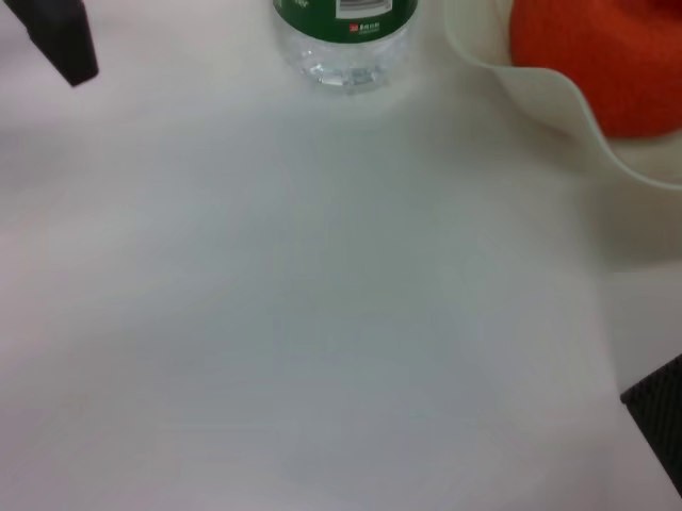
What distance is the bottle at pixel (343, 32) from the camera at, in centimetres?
The bottle at pixel (343, 32) sits about 23.8 centimetres away.
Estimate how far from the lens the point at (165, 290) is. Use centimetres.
22.7 centimetres.
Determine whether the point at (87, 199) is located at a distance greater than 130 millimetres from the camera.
Yes
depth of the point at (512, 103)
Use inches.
The camera is 10.7 inches from the point at (512, 103).
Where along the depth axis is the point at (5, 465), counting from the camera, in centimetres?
19.8 centimetres, roughly.
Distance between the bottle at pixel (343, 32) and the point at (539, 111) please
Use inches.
It's about 3.1 inches.
